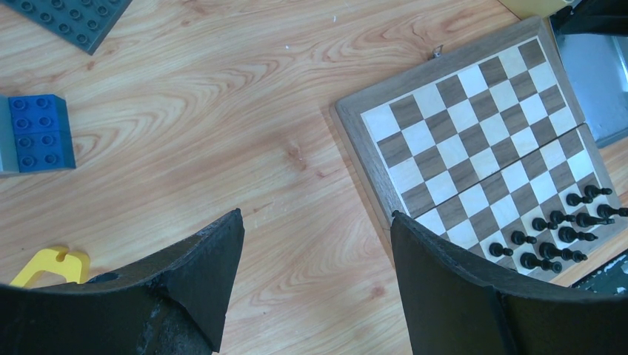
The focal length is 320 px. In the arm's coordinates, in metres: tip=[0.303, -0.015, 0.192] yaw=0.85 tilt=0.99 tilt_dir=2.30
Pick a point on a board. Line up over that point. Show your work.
Board: at (474, 146)
Where the gripper would land: (284, 212)
Error right in the picture ~ 0.206 m
Error up in the picture ~ 0.076 m
Picture right, in the arm's axes = (cos(yaw), sin(yaw)) = (cos(0.85), sin(0.85)) = (0.660, 0.751)
Picture up, in the arm's axes = (-sin(yaw), cos(yaw)) = (-0.751, 0.660)
Move = error right * picture right + error up * picture up = 0.206 * (0.660, 0.751) + 0.076 * (-0.751, 0.660) = (0.079, 0.205) m
Target = tip + move = (0.303, -0.015) + (0.079, 0.205) = (0.382, 0.190) m
Length of the move = sqrt(0.079**2 + 0.205**2) = 0.220 m
Lined up already (within 0.02 m)? 0.220 >= 0.02, so no
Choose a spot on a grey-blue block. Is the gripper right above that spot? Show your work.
Grey-blue block: at (79, 20)
Where the gripper would land: (284, 212)
Error right in the picture ~ -0.191 m
Error up in the picture ~ 0.173 m
Picture right, in the arm's axes = (cos(yaw), sin(yaw)) = (cos(0.85), sin(0.85)) = (0.660, 0.751)
Picture up, in the arm's axes = (-sin(yaw), cos(yaw)) = (-0.751, 0.660)
Move = error right * picture right + error up * picture up = -0.191 * (0.660, 0.751) + 0.173 * (-0.751, 0.660) = (-0.256, -0.029) m
Target = tip + move = (0.303, -0.015) + (-0.256, -0.029) = (0.047, -0.044) m
Length of the move = sqrt((-0.256)**2 + (-0.029)**2) = 0.258 m
Lined up (within 0.02 m)? 0.258 >= 0.02, so no
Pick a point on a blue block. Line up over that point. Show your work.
Blue block: at (44, 148)
Where the gripper would land: (284, 212)
Error right in the picture ~ -0.206 m
Error up in the picture ~ 0.052 m
Picture right, in the arm's axes = (cos(yaw), sin(yaw)) = (cos(0.85), sin(0.85)) = (0.660, 0.751)
Picture up, in the arm's axes = (-sin(yaw), cos(yaw)) = (-0.751, 0.660)
Move = error right * picture right + error up * picture up = -0.206 * (0.660, 0.751) + 0.052 * (-0.751, 0.660) = (-0.175, -0.120) m
Target = tip + move = (0.303, -0.015) + (-0.175, -0.120) = (0.128, -0.135) m
Length of the move = sqrt((-0.175)**2 + (-0.120)**2) = 0.212 m
Lined up already (within 0.02 m)? 0.212 >= 0.02, so no
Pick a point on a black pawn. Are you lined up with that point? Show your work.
Black pawn: at (530, 262)
Where the gripper would land: (284, 212)
Error right in the picture ~ 0.275 m
Error up in the picture ~ -0.054 m
Picture right, in the arm's axes = (cos(yaw), sin(yaw)) = (cos(0.85), sin(0.85)) = (0.660, 0.751)
Picture up, in the arm's axes = (-sin(yaw), cos(yaw)) = (-0.751, 0.660)
Move = error right * picture right + error up * picture up = 0.275 * (0.660, 0.751) + (-0.054) * (-0.751, 0.660) = (0.222, 0.171) m
Target = tip + move = (0.303, -0.015) + (0.222, 0.171) = (0.525, 0.156) m
Length of the move = sqrt(0.222**2 + 0.171**2) = 0.280 m
Lined up (within 0.02 m)? 0.280 >= 0.02, so no
